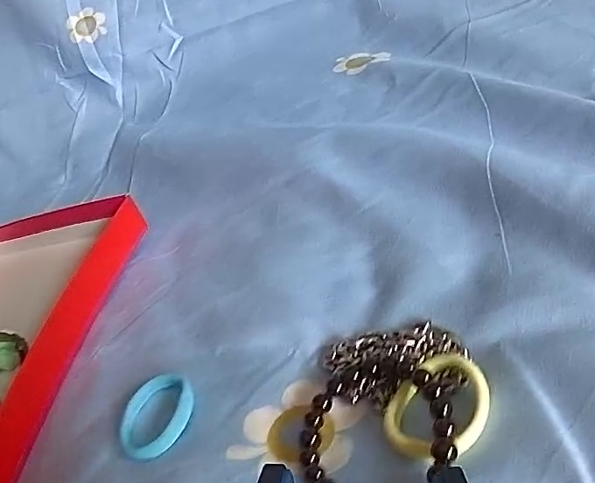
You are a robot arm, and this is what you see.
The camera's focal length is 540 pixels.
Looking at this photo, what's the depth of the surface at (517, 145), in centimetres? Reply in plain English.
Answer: From where the picture was taken, the surface at (517, 145) is about 25.3cm away.
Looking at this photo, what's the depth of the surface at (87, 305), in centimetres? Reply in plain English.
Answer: From where the picture was taken, the surface at (87, 305) is about 29.3cm away.
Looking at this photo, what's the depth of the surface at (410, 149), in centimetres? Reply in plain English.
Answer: From where the picture was taken, the surface at (410, 149) is about 28.1cm away.
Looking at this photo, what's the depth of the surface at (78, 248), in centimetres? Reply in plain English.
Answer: From where the picture was taken, the surface at (78, 248) is about 36.8cm away.
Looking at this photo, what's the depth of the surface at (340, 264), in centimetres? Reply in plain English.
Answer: From where the picture was taken, the surface at (340, 264) is about 25.0cm away.
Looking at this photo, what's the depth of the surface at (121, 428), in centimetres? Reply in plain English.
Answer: From where the picture was taken, the surface at (121, 428) is about 21.5cm away.
